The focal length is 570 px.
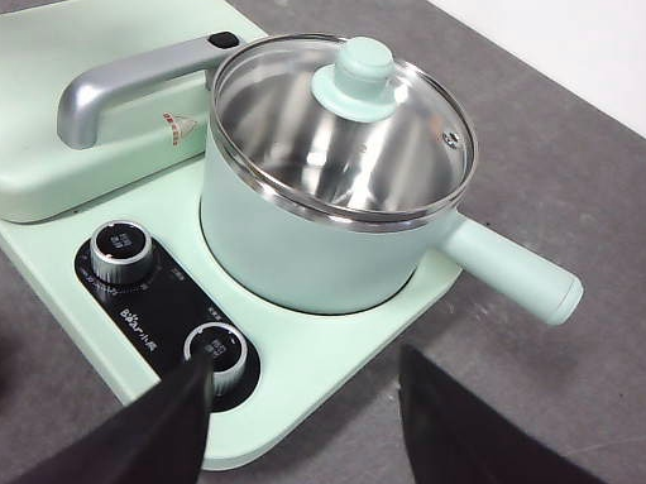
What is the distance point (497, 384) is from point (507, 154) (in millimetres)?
274

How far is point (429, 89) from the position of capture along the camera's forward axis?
359mm

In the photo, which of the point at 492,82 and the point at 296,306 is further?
the point at 492,82

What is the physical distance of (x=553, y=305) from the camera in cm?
31.7

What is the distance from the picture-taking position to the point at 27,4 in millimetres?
563

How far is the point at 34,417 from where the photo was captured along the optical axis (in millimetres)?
322

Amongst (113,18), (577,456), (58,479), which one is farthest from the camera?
(113,18)

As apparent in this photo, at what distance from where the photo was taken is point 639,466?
1.309 ft

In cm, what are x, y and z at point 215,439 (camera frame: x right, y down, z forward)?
(-5.3, 9.8, 28.4)

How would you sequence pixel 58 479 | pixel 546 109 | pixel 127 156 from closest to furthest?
pixel 58 479
pixel 127 156
pixel 546 109

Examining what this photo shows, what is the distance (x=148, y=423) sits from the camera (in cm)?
8.8

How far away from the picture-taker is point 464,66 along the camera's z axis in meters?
0.694

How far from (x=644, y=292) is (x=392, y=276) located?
29.9 centimetres

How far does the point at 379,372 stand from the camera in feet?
1.301

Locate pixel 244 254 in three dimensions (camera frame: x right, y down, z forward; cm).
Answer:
(-4.5, 0.7, 32.5)

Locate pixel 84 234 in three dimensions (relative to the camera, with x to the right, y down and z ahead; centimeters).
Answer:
(-14.4, -0.5, 34.0)

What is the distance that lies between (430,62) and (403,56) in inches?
1.31

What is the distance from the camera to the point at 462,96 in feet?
2.125

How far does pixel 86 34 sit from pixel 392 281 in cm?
28.2

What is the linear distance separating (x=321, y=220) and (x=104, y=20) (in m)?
0.267

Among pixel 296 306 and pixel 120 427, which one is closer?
pixel 120 427

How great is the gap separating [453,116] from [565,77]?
445mm

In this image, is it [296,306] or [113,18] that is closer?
[296,306]
